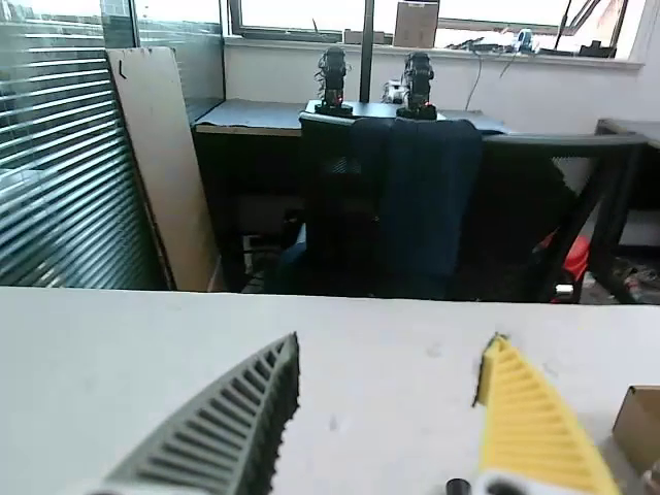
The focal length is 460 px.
Query: Tell me the distance from the viewpoint to the spot at column 466, row 326.
Result: ~0.56 meters
Query: Tell me the distance from the viewpoint to the spot at column 487, row 108.
Result: ~2.34 meters
Query: Tell me the distance from the viewpoint to the spot at column 598, row 59.
Result: ~2.20 meters
Query: Tell me the distance from the viewpoint to the spot at column 259, row 396.
Result: ~0.10 meters
Query: Tell me the distance from the viewpoint to the spot at column 595, row 61.
Result: ~2.19 meters
Query: Tell me the distance from the viewpoint to the spot at column 599, row 28.
Result: ~2.26 meters
